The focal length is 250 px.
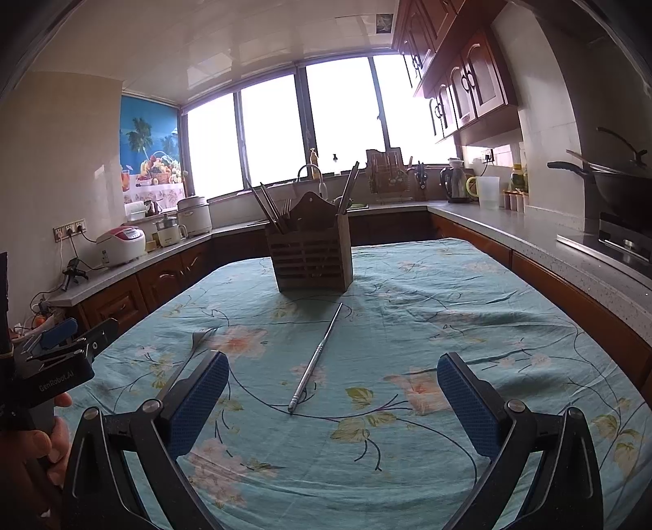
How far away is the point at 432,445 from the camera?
0.135 m

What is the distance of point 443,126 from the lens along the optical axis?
130.6cm

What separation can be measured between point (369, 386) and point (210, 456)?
0.491ft

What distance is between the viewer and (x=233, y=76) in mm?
1565

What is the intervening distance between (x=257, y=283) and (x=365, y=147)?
5.516ft

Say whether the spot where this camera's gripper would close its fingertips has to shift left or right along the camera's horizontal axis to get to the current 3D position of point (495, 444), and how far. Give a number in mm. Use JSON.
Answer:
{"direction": "right", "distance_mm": 50}

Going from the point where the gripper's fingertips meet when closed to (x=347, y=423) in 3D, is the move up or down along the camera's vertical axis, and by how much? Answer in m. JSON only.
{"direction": "down", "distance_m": 0.074}

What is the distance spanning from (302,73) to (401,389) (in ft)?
7.572

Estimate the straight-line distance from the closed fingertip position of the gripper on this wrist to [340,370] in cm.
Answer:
11.8

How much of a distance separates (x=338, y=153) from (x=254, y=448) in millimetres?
1996

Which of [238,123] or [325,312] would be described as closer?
[325,312]

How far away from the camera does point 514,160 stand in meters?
0.984

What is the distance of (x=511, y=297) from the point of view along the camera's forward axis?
0.295m

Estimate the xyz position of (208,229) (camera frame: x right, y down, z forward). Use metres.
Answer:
(-0.883, -0.358, 1.636)

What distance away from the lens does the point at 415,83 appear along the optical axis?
1317 mm

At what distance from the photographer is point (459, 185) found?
1.236 meters

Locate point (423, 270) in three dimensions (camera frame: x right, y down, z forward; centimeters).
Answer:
(17.8, -1.8, 46.2)

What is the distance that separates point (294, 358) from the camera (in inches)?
10.36

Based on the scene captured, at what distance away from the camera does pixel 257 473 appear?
13.0 cm

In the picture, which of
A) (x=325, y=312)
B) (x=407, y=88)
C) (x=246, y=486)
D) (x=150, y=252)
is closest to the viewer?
(x=246, y=486)

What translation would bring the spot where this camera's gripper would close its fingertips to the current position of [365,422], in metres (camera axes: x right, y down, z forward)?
(0.026, 0.073, 0.039)

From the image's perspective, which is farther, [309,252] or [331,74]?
[331,74]

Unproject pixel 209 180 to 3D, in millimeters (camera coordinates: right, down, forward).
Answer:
(-1135, -919, 2018)

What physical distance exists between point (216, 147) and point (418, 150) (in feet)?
5.795

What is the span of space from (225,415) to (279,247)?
30.6 centimetres

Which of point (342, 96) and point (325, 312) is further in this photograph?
point (342, 96)

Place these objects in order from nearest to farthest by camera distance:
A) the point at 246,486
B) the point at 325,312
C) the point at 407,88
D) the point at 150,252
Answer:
1. the point at 246,486
2. the point at 325,312
3. the point at 150,252
4. the point at 407,88
